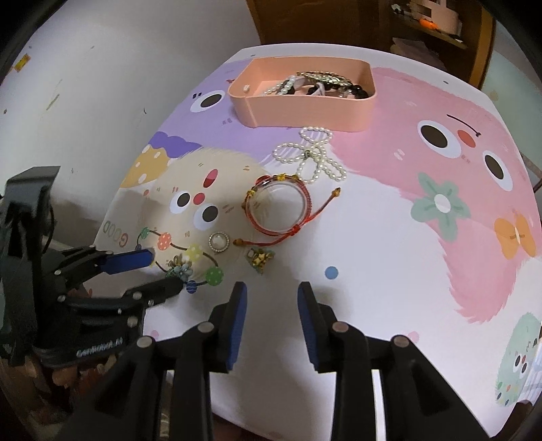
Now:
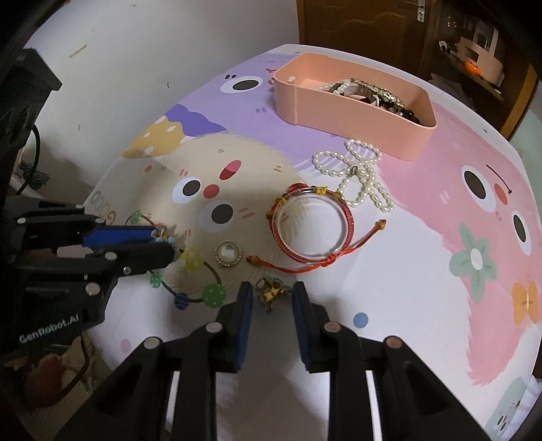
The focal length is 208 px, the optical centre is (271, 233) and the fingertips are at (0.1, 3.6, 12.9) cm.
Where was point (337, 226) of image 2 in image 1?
[299, 202]
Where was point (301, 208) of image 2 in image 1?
[268, 195]
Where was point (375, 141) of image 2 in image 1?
[324, 123]
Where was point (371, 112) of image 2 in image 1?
[313, 101]
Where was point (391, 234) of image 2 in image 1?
[348, 198]
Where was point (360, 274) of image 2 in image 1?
[324, 235]
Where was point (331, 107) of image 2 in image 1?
[280, 106]
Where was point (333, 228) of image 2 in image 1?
[296, 204]
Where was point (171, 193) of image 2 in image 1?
[168, 207]
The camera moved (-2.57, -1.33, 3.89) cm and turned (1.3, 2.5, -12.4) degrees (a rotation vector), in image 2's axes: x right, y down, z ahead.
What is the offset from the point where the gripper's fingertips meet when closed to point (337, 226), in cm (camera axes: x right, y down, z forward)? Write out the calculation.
Same point in image 1: (299, 202)
Lens distortion: small
Without the rotation = (299, 202) rotated by (-1.3, -2.5, 12.4) degrees = (295, 213)
Parallax in x = 295 - 337 = -42 px
Pixels from centre = 295 - 271 = 24 px
Depth = (focal length * move right - pixels from centre * move ahead) / parallax = (208 * (-2.57) - 24 * 3.89) / (-42) = (-534.56 - 93.36) / (-42) = -627.92 / (-42) = 15.0 cm
Right of the camera ~ 4.9 cm
Down from the camera ~ -0.6 cm
Offset = (right, down, depth) - fingertips = (4.9, -0.6, 15.0) - (0.1, 3.6, 12.9) = (4.8, -4.2, 2.1) cm
If I closed now, would that point be between the fingertips? no
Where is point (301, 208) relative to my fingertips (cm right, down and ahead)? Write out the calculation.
Same point in image 1: (268, 195)
Lens distortion: small
Without the rotation = (268, 195) rotated by (-1.3, -2.5, 12.4) degrees = (267, 199)
Parallax in x = 267 - 301 = -34 px
Pixels from centre = 267 - 271 = -4 px
Depth = (focal length * move right - pixels from centre * move ahead) / parallax = (208 * (-2.57) - (-4) * 3.89) / (-34) = (-534.56 - (-15.56)) / (-34) = -519 / (-34) = 15.3 cm
Right of the camera = (x - centre x) * depth / focal length = (301 - 271) * 15.3 / 208 = 2.2 cm
Down from the camera = (y - centre y) * depth / focal length = (208 - 233) * 15.3 / 208 = -1.8 cm
Offset = (right, down, depth) - fingertips = (2.2, -1.8, 15.3) - (0.1, 3.6, 12.9) = (2.1, -5.4, 2.4) cm
If I closed now, would that point be between the fingertips? no
